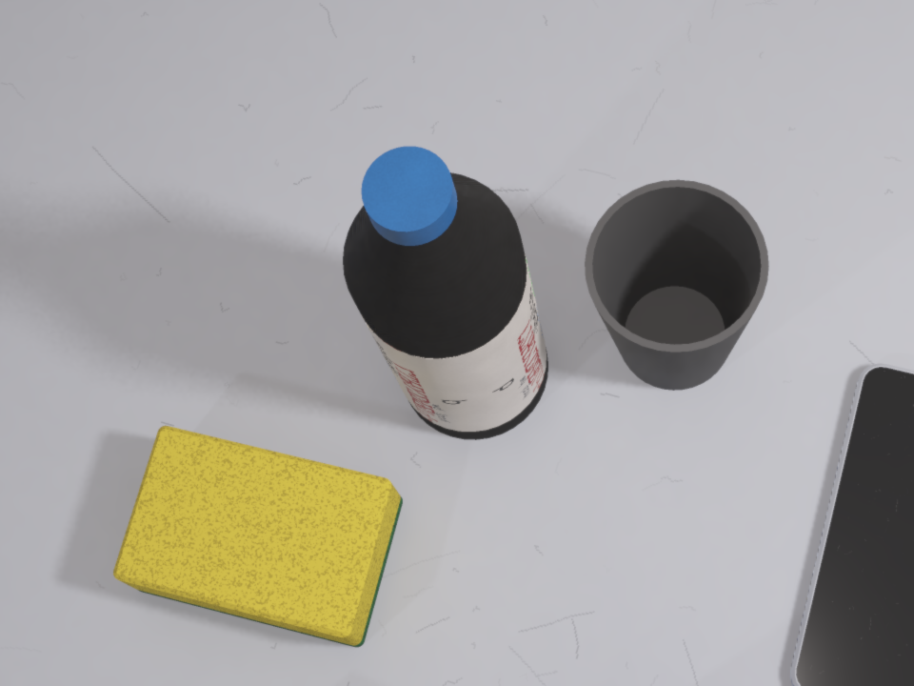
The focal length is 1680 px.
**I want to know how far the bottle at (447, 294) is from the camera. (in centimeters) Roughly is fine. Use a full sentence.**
The bottle at (447, 294) appears at a camera distance of 58 centimetres.

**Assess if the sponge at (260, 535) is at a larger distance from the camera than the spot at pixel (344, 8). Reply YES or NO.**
NO.

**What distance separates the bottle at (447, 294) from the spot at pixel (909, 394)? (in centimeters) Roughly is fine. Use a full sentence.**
The estimated distance from the spot at pixel (909, 394) to the bottle at (447, 294) is 24 centimetres.

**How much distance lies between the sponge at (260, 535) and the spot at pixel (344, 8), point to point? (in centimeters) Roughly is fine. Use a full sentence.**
Measured in 3D, the distance from the sponge at (260, 535) to the spot at pixel (344, 8) is 26 centimetres.

